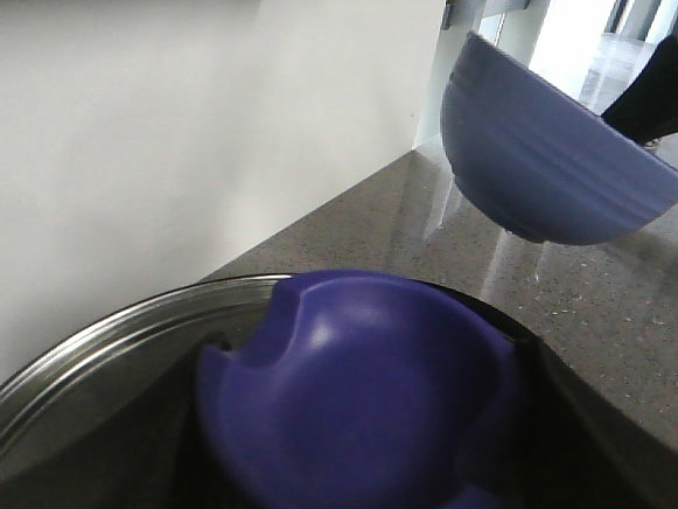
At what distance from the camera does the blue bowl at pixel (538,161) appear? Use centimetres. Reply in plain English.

26.8 cm.

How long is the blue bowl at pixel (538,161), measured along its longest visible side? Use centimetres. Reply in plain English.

My estimate is 11.8 cm.

